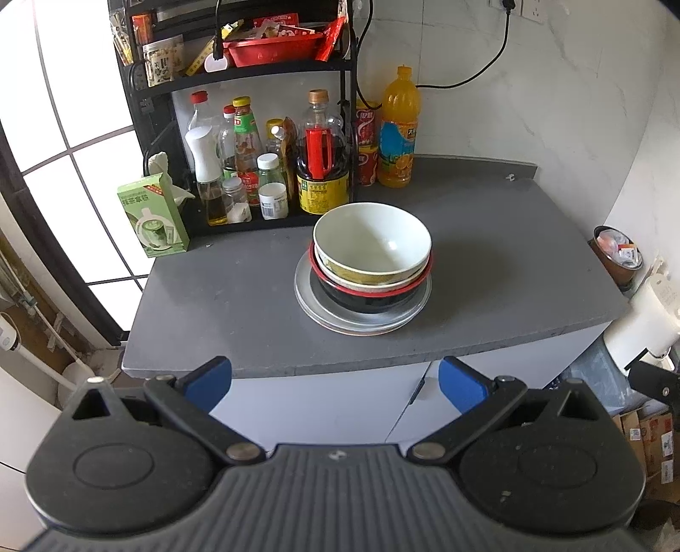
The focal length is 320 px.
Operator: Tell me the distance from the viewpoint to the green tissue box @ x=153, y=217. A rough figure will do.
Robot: 511 mm
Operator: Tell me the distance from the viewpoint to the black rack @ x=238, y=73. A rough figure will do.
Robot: 414 mm
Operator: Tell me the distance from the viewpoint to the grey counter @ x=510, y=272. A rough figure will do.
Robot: 547 mm
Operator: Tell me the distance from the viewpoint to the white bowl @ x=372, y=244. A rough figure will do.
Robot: 471 mm
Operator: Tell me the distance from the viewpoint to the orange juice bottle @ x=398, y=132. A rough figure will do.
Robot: 616 mm
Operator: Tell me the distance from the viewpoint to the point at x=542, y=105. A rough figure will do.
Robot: 636 mm
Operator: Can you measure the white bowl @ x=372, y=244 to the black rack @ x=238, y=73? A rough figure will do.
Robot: 360 mm
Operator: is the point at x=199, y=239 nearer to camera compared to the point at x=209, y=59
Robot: No
